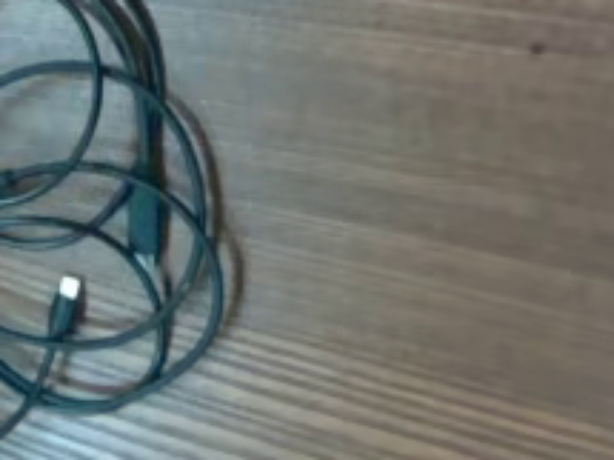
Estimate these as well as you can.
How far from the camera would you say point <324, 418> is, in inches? The depth is 13.6 inches.
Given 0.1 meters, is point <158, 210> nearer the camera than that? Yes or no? No.
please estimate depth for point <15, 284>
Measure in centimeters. 36.3 centimeters, roughly.
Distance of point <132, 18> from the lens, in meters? It's roughly 0.330 meters from the lens.
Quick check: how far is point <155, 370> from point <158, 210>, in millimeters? Somewhere around 63 millimeters.
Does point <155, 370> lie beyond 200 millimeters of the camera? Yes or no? Yes.
